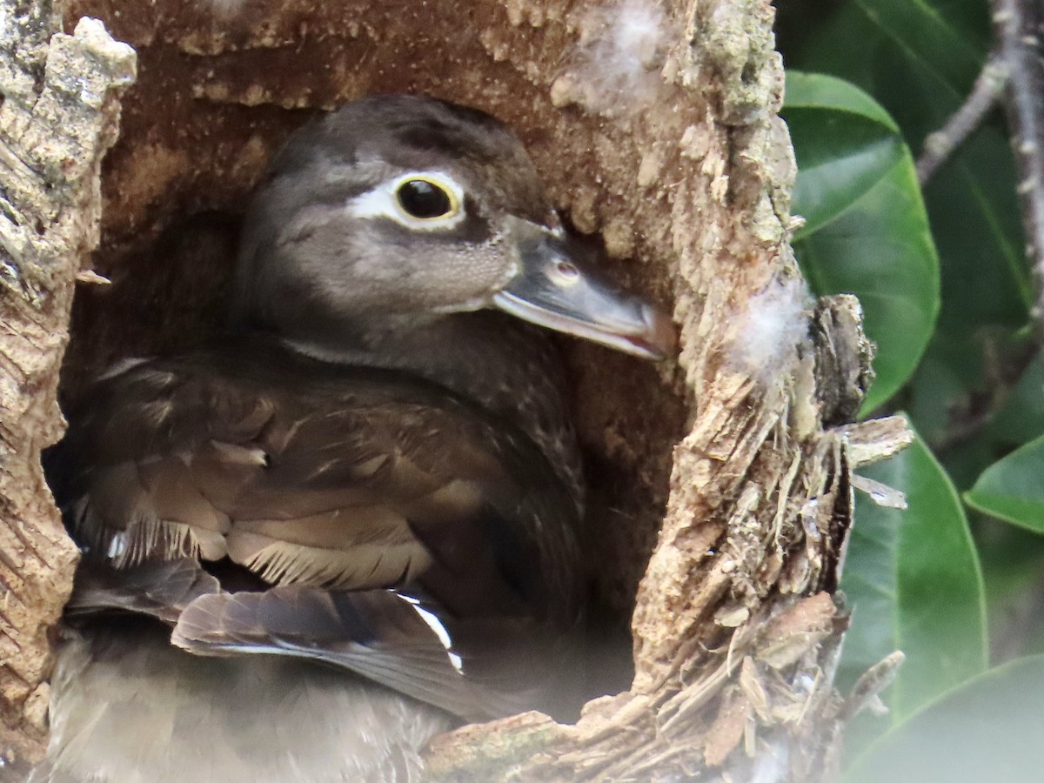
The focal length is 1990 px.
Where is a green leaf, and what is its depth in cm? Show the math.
Location: (861, 221)
Edges: (818, 74), (905, 381)
Span in pixels = sqrt((905 - 818)^2 + (381 - 74)^2) = 319 px
True span: about 6.8 cm
Distance = focal length * true span / span in pixels = 1990 * 6.8 / 319 = 42.4 cm
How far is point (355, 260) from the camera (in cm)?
44.2
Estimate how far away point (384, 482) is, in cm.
38.1
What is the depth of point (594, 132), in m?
0.438
